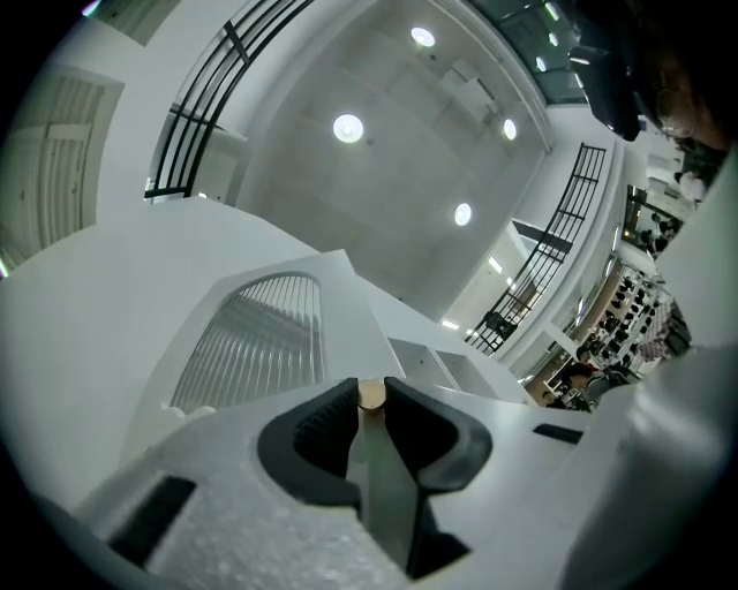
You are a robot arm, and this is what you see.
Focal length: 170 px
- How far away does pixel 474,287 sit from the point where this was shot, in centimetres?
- 564.4cm.
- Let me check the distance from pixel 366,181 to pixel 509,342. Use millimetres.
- 5186mm.
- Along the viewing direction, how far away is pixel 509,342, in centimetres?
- 339.4cm.
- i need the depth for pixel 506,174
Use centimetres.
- 389.6cm.
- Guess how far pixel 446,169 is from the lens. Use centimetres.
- 386.2cm.
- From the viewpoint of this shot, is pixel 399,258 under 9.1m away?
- Yes.
